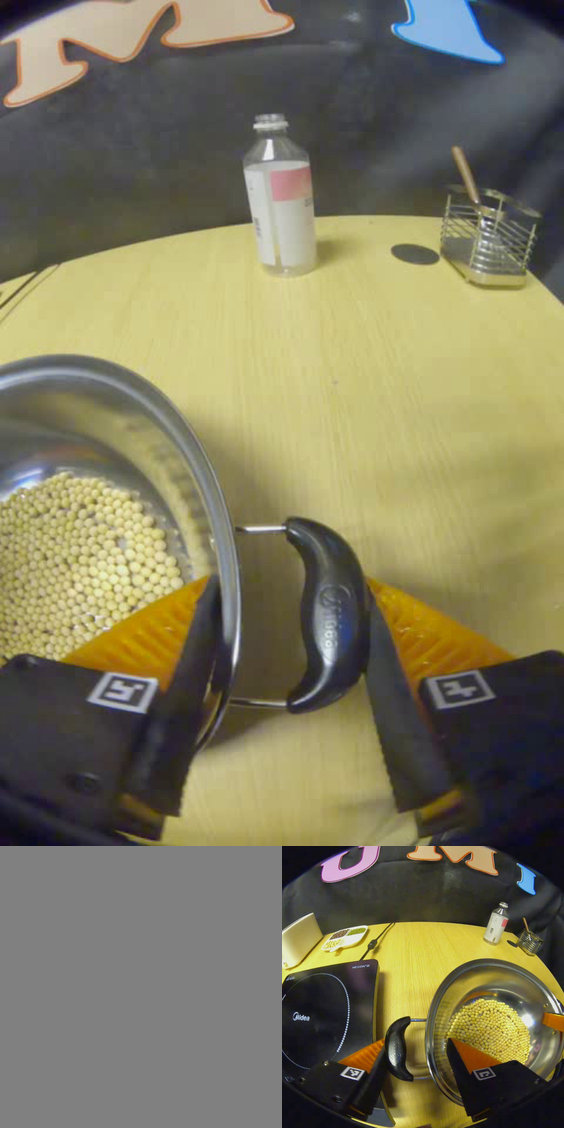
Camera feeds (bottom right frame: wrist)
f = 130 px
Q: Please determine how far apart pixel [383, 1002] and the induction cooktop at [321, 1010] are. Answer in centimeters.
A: 10.6 centimeters
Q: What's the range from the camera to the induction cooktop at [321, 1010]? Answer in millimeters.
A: 135 millimeters
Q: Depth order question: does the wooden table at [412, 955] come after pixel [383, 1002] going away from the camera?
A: yes
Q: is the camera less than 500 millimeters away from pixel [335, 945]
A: yes
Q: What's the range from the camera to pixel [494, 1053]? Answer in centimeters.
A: 14.3 centimeters
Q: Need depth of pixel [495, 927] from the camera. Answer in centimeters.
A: 30.6 centimeters
